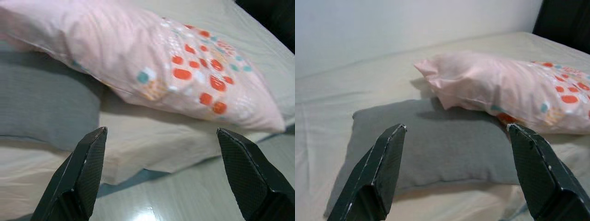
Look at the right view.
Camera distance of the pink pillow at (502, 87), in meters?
The camera is 0.38 m from the pink pillow at (502, 87).

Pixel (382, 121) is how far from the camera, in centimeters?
It's about 45 cm away.

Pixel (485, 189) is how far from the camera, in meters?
Roughly 0.42 m.

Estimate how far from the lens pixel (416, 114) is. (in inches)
I'd estimate 18 in.

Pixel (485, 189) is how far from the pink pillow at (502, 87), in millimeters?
I'd say 229 mm.

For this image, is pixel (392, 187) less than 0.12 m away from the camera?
Yes.

